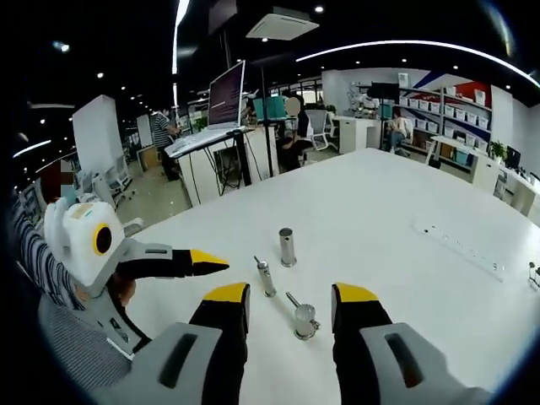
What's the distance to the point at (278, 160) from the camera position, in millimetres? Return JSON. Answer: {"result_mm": 2294}
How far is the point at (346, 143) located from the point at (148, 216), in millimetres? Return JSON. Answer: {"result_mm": 3511}
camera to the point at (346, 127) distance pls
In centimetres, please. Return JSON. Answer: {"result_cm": 302.2}
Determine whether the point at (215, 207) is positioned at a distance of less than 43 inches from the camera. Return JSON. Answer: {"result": true}
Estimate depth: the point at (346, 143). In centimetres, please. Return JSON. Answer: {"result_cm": 314.2}
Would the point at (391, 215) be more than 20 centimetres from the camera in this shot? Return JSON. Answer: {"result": true}
